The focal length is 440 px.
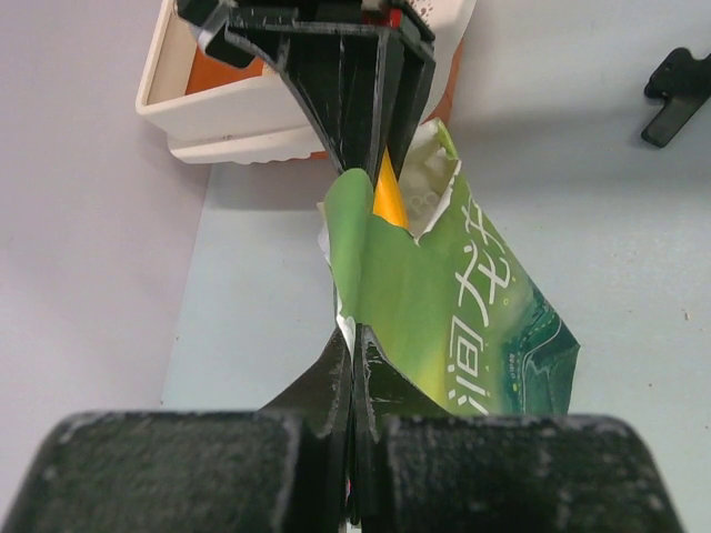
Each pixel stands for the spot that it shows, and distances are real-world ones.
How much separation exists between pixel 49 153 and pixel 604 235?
576 millimetres

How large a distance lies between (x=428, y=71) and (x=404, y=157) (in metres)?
0.06

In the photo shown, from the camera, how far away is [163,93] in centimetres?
51.4

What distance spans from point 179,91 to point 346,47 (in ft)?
1.29

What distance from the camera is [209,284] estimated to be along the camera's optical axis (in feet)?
2.03

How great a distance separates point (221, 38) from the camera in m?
0.28

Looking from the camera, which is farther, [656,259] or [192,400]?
[192,400]

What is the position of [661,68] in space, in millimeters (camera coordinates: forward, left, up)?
(347, -244, 163)

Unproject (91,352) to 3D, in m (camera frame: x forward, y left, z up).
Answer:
(0.537, 0.334, -0.103)

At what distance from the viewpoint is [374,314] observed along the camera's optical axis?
0.498 feet

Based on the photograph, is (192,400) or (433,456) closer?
(433,456)

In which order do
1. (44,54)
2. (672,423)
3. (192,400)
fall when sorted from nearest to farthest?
(672,423) → (44,54) → (192,400)

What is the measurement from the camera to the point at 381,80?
0.21 metres

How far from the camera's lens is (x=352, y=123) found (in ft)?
0.75

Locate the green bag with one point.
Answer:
(467, 322)

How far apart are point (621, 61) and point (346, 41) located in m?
0.29

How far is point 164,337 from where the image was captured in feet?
2.03

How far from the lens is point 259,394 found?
53.3 centimetres
